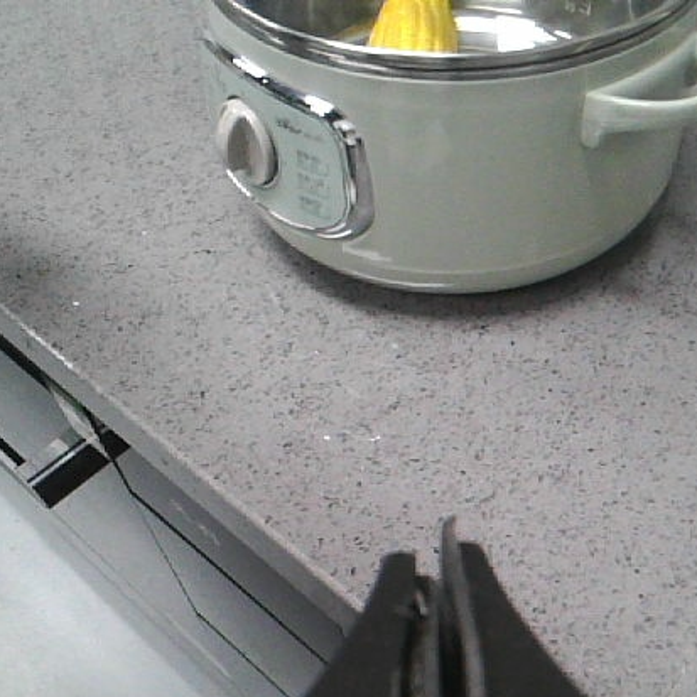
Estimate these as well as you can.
1. In terms of the image's left and right, which way does the pot at (483, 167) go to reach the round knob?
left
2. Assuming the round knob stays put, should the corn be carried down or up in the picture to reach it?
down
3. Toward the corn in the image: is the pot at (483, 167) moved up or down?
up
4. In this image, would the corn be right or left of the round knob?
right
